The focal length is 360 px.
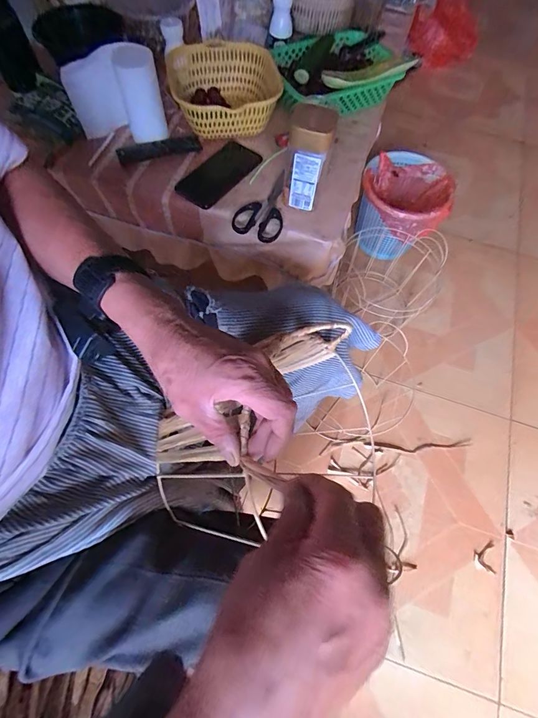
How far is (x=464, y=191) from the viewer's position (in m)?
1.283

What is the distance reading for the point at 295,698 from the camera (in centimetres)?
15.1

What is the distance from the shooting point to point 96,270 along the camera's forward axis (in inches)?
12.18

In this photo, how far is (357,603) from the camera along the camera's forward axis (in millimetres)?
168

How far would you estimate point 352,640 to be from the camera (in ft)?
0.542

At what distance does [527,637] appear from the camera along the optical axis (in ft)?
2.371

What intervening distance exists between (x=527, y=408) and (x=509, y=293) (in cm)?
36.0

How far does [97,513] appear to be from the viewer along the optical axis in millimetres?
366

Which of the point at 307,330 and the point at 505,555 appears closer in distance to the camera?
the point at 307,330

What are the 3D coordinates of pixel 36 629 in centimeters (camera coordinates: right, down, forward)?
(-21.8, 25.4, 33.5)

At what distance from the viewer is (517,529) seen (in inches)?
32.01

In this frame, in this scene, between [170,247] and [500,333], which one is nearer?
[170,247]

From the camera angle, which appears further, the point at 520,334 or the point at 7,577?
the point at 520,334

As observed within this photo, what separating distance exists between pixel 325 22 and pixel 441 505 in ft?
3.717

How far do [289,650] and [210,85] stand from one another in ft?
2.879

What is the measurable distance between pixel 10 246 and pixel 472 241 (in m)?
1.259

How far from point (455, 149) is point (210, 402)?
1.432 metres

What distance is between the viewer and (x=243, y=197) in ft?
2.017

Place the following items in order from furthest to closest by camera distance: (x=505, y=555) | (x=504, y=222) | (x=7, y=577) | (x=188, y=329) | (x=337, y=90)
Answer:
(x=504, y=222)
(x=505, y=555)
(x=337, y=90)
(x=7, y=577)
(x=188, y=329)

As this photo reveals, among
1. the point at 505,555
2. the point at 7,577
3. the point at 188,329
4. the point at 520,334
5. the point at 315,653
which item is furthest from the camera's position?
the point at 520,334

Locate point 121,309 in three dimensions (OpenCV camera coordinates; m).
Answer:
(-0.126, -0.042, 0.304)

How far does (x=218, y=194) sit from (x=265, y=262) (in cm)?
14.2

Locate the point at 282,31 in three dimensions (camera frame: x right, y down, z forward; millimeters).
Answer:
(28, -674, 735)
